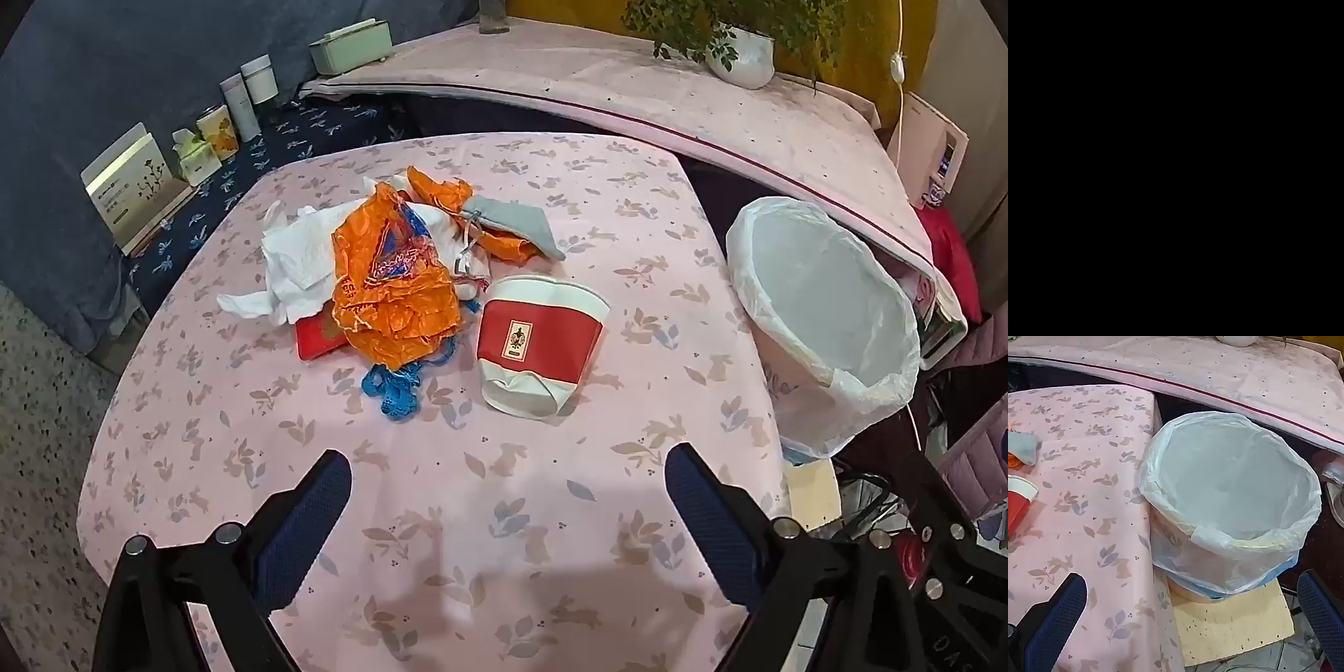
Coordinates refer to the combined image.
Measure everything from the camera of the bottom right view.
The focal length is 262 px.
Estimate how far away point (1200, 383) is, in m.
0.484
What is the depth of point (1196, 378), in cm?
49.8
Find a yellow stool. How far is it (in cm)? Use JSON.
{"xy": [1230, 624], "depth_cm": 45.8}
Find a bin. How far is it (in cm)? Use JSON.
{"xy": [1234, 494], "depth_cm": 51.6}
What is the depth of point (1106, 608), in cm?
22.2
